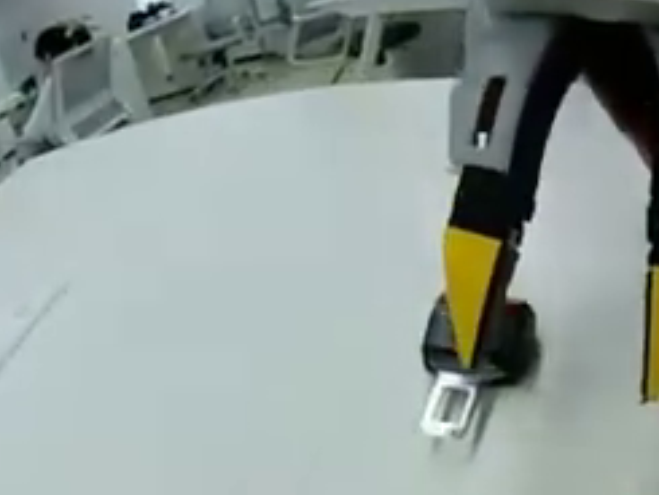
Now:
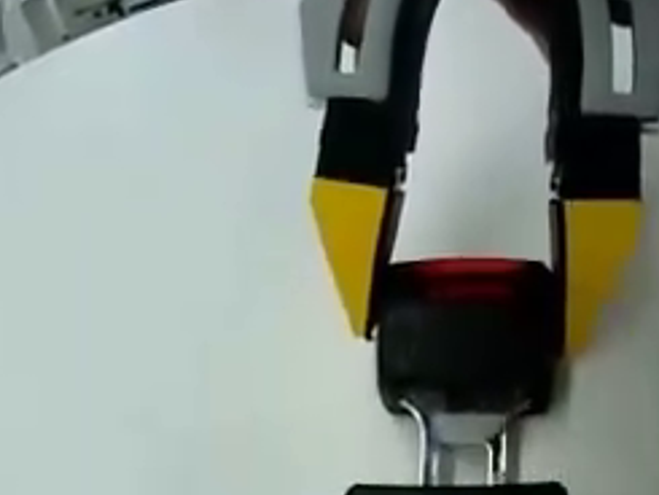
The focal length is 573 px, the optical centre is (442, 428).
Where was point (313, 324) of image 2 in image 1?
[334, 471]
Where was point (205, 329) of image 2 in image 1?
[254, 459]
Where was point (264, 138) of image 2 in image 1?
[321, 287]
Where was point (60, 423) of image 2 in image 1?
out of view
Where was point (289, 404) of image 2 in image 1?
out of view
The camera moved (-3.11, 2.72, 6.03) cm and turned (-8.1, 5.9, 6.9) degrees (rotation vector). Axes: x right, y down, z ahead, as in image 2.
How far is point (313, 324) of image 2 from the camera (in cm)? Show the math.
In image 1: (334, 471)
Lens distortion: small
Without the rotation = (334, 471) rotated by (8.1, -5.9, -6.9) degrees = (273, 407)
Disparity in y = 407 - 324 = 83 px
Pixels from centre = 407 - 428 = -21 px
Depth = (focal length × move down - pixels from centre × move ahead) / disparity = (573 × 2.72 - (-21) × 6.03) / 83 = (1558.56 - (-126.63)) / 83 = 1685.19 / 83 = 20.3 cm
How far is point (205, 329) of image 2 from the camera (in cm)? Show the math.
In image 1: (254, 459)
Lens distortion: too large to triangulate
Estimated depth ≈ 19.8 cm
